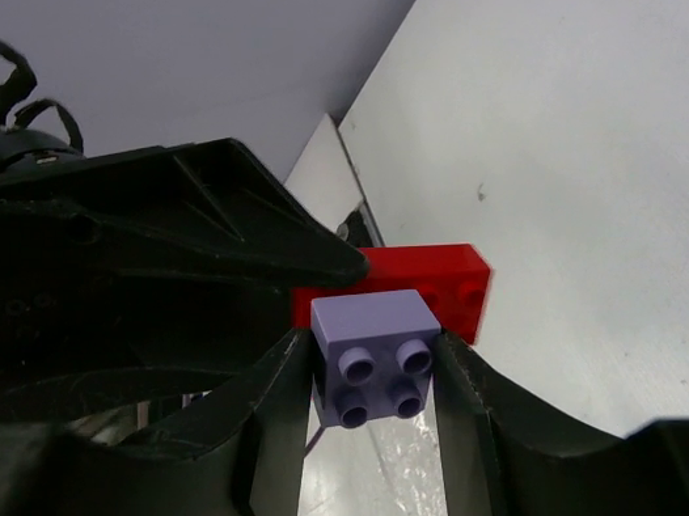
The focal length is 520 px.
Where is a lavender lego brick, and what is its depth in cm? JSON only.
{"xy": [375, 337], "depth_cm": 12.9}
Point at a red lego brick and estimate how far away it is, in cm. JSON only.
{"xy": [451, 275], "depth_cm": 16.5}
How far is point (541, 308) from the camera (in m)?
0.41
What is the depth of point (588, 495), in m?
0.04
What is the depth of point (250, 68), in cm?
68.1
